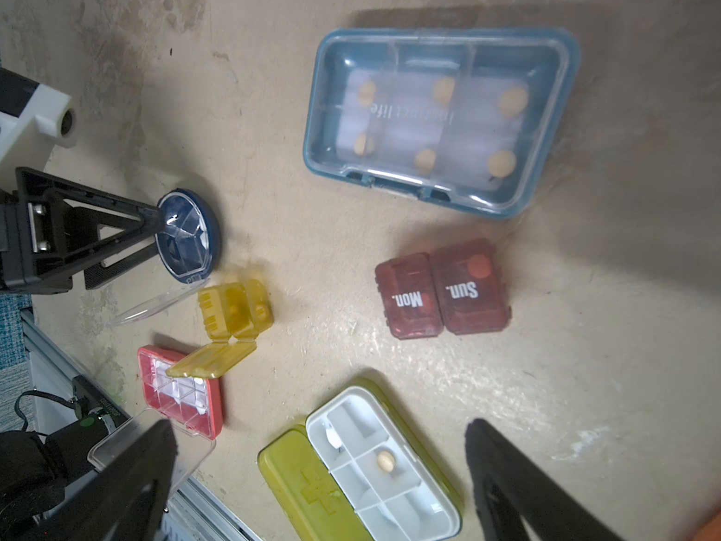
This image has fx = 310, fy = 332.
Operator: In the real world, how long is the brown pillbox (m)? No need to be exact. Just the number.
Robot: 0.04
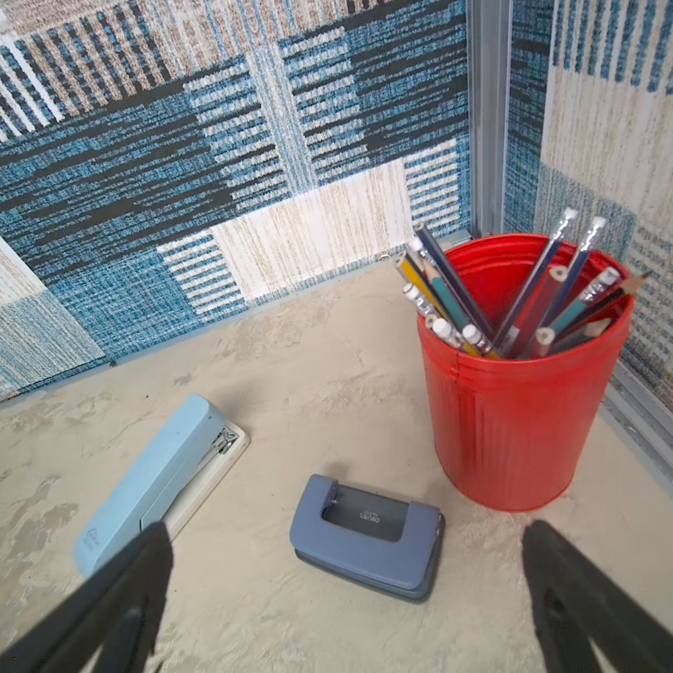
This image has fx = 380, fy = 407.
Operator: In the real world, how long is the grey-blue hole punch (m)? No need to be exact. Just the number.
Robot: 0.11
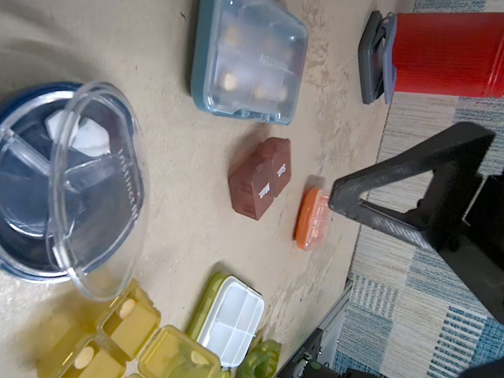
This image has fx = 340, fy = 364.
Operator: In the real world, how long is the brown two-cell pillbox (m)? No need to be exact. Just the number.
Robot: 0.06
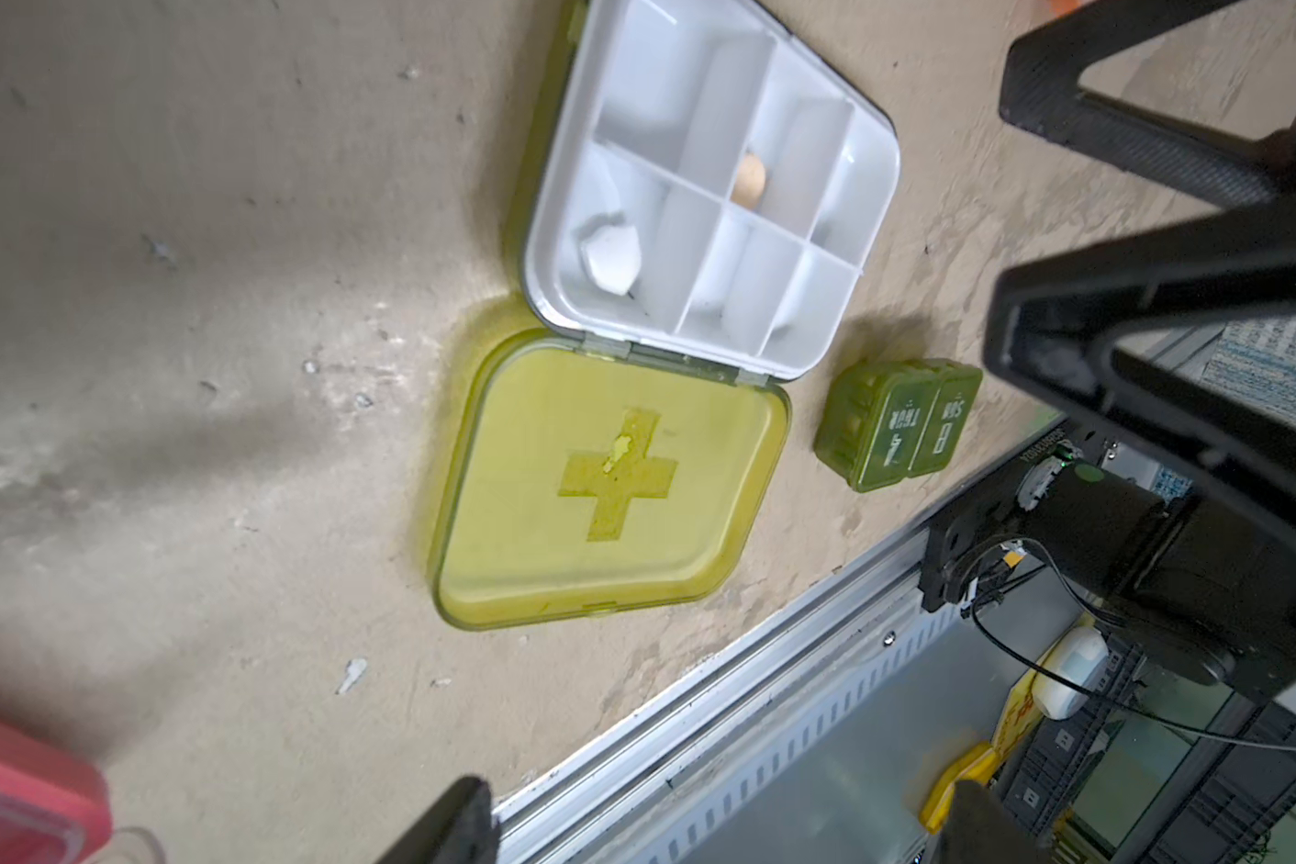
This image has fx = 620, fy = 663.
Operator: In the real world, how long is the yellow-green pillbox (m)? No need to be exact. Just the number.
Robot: 0.14
